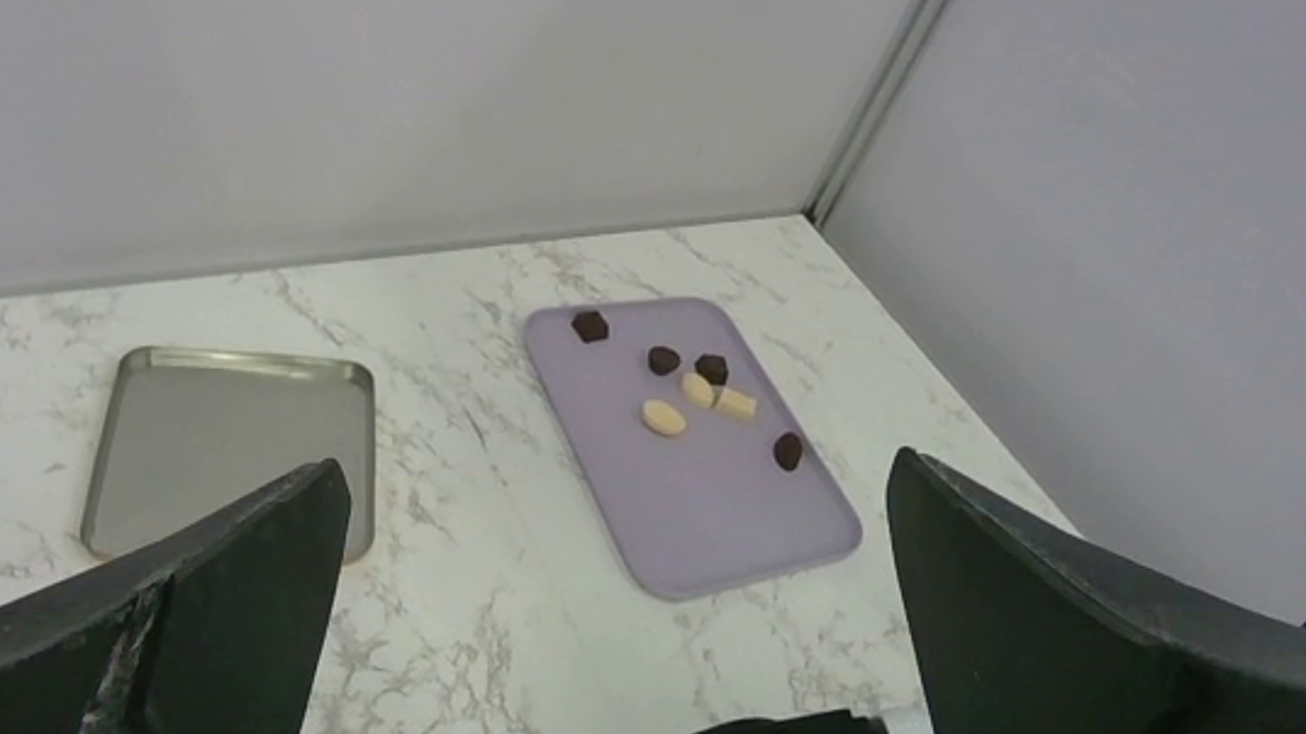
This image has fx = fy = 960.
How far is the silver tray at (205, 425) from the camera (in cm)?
65.3
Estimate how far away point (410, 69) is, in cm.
76.9
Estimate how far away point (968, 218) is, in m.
1.02
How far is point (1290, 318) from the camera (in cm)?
77.3
